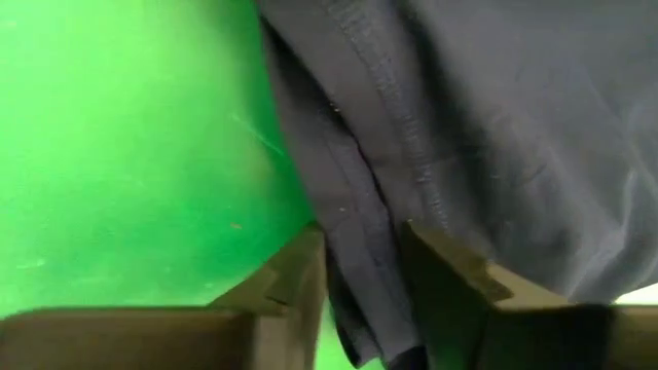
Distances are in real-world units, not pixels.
The estimated distance from point 594,143 to point 545,251 is 52 mm.
The image puts point 594,143 at a depth of 139 mm.
From point 374,167 to point 271,30 it is 48 mm.
